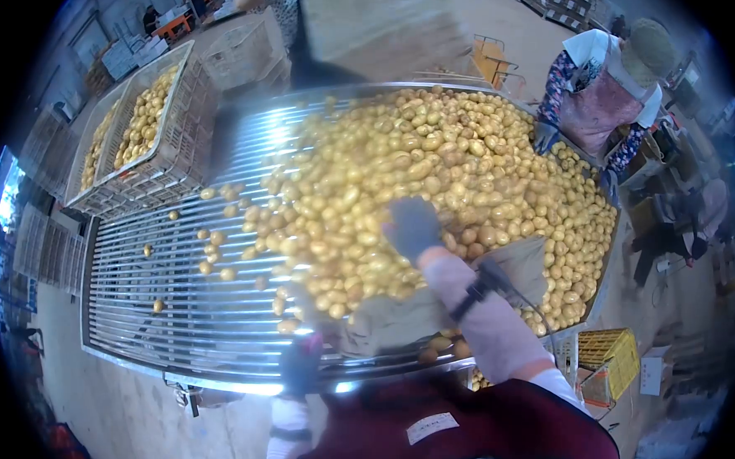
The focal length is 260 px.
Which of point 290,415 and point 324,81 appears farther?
point 324,81

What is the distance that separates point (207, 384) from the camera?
0.47m

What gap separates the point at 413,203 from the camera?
45.5 cm

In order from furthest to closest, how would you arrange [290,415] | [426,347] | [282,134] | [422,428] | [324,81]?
1. [324,81]
2. [282,134]
3. [426,347]
4. [290,415]
5. [422,428]

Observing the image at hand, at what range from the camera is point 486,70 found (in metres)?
1.07

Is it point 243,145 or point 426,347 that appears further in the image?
point 243,145

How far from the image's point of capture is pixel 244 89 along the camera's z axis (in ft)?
4.20

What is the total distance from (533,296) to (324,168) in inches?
25.35

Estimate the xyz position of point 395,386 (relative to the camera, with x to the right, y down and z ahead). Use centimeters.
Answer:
(5.6, 32.9, 45.9)

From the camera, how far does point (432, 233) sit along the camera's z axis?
1.375 feet

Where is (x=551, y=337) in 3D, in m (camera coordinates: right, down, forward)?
(0.487, 0.285, 0.502)

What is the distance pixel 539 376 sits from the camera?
0.22m

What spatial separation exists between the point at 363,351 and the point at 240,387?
0.33 metres

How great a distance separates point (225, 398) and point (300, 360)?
0.74m

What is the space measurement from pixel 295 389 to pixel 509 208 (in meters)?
0.62

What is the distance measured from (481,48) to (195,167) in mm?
1615

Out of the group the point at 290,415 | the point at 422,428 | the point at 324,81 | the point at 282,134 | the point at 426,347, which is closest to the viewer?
the point at 422,428

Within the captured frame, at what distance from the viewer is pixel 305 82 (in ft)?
3.64

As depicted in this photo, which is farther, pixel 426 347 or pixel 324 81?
pixel 324 81

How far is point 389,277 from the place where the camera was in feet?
1.90

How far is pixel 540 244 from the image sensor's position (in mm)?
502

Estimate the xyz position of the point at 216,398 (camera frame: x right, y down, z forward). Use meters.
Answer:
(-0.594, 0.645, 0.693)

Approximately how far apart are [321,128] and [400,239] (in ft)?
1.72
